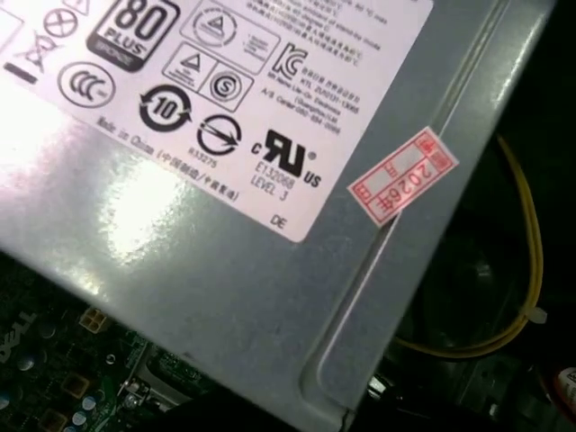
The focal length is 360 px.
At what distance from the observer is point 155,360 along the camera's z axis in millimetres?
176

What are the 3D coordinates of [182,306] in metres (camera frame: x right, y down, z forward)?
(-0.013, 0.011, 0.044)

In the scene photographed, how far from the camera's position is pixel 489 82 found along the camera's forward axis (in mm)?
52

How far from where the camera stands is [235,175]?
47mm

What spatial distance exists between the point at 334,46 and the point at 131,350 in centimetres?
17.5

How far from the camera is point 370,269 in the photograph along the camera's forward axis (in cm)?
4.6

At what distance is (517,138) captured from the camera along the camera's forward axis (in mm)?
124

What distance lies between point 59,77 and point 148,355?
0.159m

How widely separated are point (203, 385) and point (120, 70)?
0.540ft

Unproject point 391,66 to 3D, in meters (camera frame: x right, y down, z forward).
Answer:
(0.015, -0.022, 0.052)

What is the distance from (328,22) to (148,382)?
17.9 cm

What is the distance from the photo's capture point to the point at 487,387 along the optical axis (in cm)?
18.9

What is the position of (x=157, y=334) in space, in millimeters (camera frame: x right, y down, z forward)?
(-16, 14, 44)

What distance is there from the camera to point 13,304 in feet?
0.576

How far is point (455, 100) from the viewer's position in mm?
51

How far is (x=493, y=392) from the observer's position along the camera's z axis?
18.8cm

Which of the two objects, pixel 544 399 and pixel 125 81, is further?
pixel 544 399

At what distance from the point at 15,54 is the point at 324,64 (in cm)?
4.3

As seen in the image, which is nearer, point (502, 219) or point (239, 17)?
point (239, 17)

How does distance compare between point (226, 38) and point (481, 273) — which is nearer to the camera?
point (226, 38)

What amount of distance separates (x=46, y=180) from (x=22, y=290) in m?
0.171
